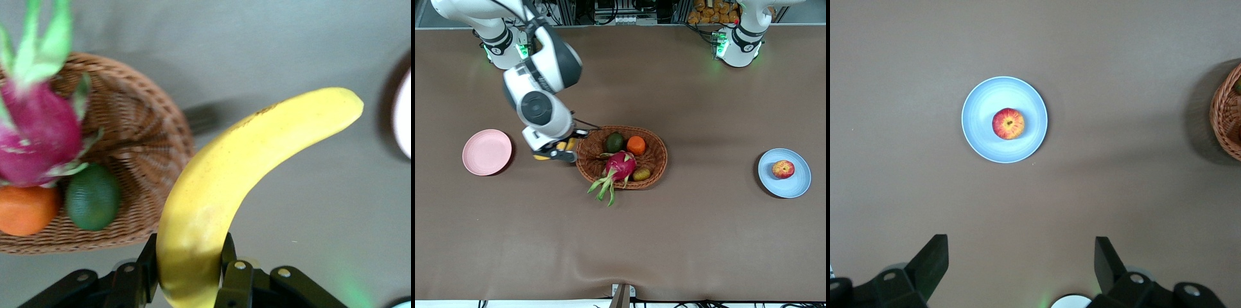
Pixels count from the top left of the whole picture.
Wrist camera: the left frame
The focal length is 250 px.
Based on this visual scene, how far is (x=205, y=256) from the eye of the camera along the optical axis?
127 millimetres

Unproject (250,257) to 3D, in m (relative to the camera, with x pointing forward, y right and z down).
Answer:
(0.434, 0.076, 0.179)

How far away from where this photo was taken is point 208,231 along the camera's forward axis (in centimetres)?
12.6

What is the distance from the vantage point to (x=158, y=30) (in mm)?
292

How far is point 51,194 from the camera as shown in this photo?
1.014ft

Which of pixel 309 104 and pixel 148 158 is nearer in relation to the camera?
pixel 309 104

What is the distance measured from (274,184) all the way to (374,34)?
23.3cm

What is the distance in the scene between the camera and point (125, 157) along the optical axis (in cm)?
33.3

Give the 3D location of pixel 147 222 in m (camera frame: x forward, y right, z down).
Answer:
(0.321, -0.078, 0.087)

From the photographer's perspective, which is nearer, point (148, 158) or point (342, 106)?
point (342, 106)

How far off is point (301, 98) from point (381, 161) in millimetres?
313

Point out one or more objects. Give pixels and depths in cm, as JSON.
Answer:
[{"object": "banana", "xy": [257, 154], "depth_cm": 12.9}]

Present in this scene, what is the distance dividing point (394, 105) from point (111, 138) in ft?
1.263

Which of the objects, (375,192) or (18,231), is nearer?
(18,231)

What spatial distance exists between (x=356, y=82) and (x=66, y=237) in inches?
17.58

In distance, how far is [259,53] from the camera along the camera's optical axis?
0.308m

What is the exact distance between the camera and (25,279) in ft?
1.406

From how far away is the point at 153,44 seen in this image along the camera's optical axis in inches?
11.73
